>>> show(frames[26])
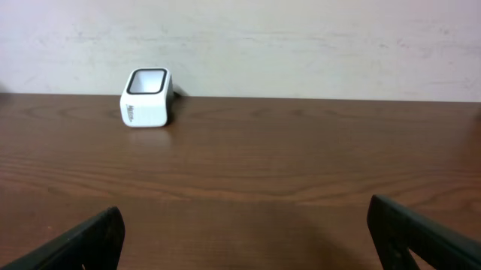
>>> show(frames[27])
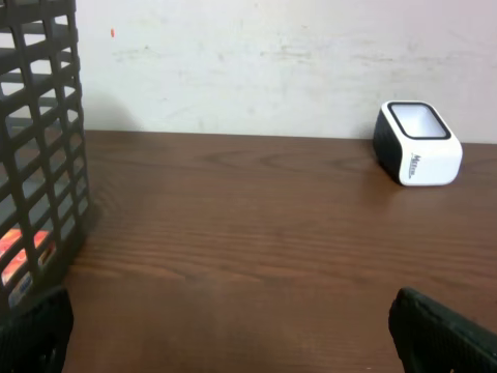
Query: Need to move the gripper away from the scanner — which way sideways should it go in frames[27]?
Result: left
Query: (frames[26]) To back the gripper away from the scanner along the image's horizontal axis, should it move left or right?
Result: right
